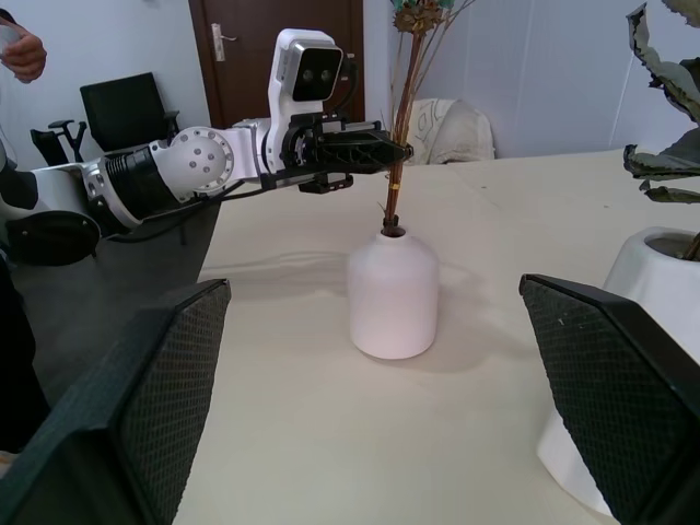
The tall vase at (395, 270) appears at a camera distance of 0.304 m.
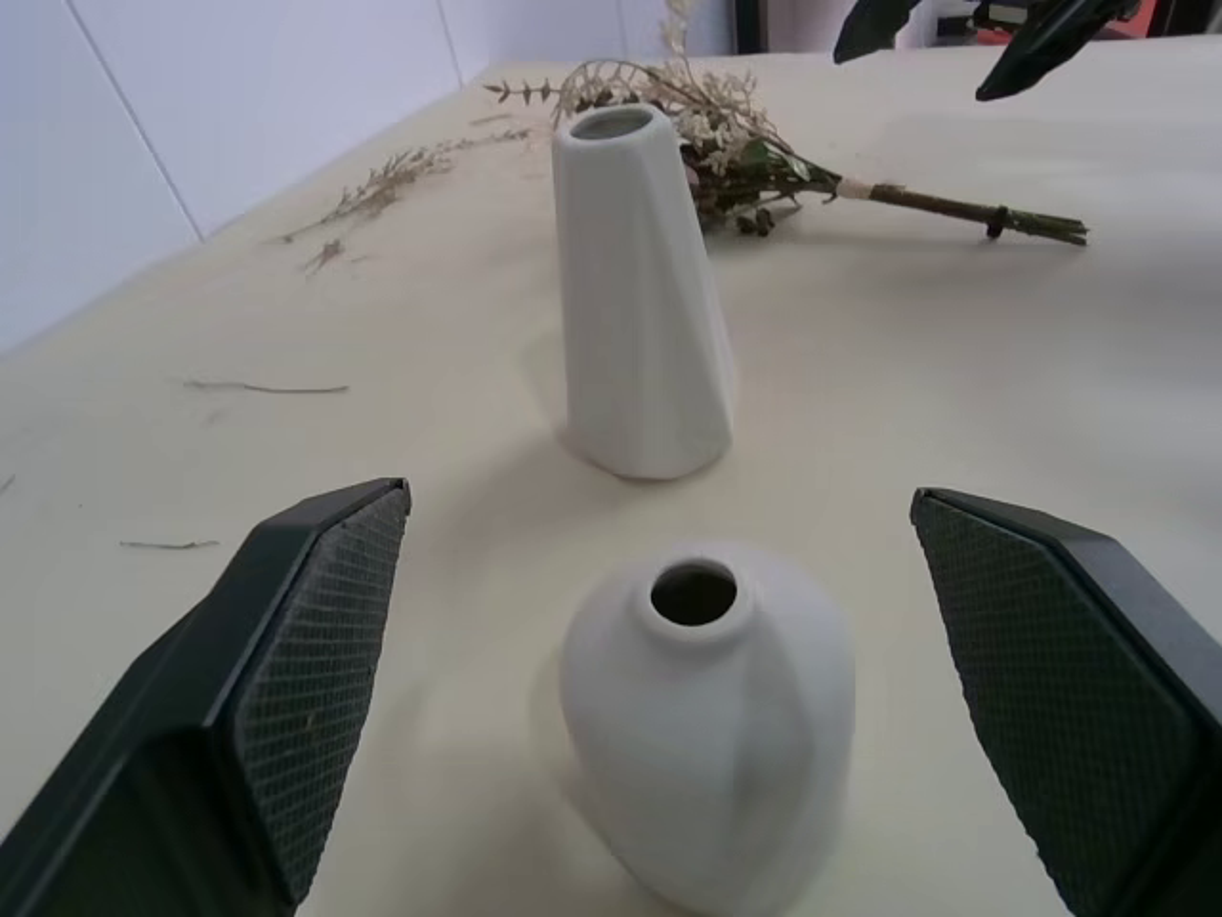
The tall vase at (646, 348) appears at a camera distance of 0.278 m.
